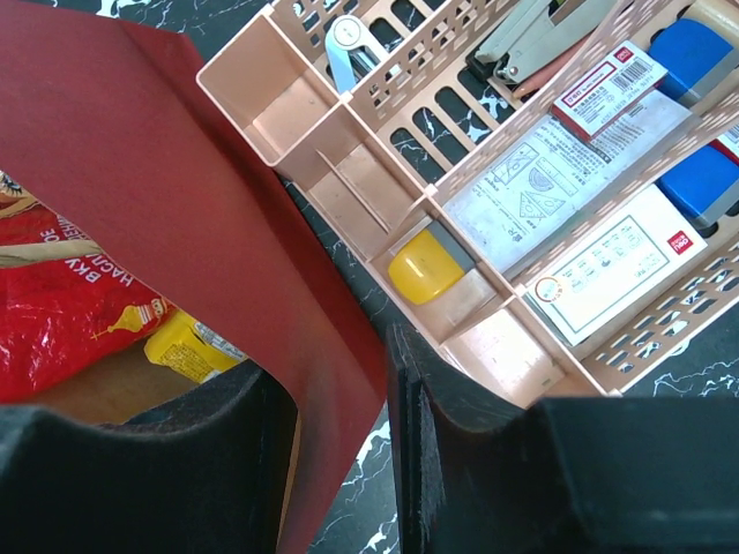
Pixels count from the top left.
camera depth of the point at column 420, row 442: 0.090 metres
camera depth of the point at column 327, row 142: 0.315 metres
camera depth of the point at column 28, row 241: 0.252 metres
camera depth of the point at column 404, row 335: 0.129 metres
camera depth of the point at column 549, row 381: 0.343 metres
